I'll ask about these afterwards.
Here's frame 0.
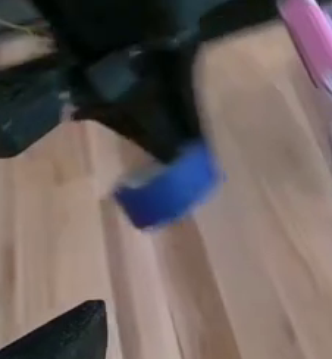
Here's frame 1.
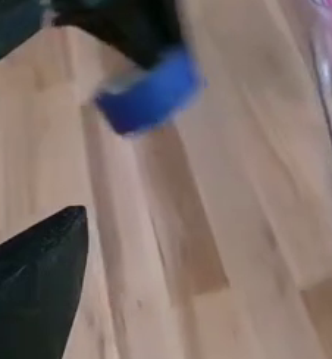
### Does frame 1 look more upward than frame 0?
No

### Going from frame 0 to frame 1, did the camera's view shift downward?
Yes

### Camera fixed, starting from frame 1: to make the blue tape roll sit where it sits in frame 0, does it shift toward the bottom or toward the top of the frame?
Toward the bottom

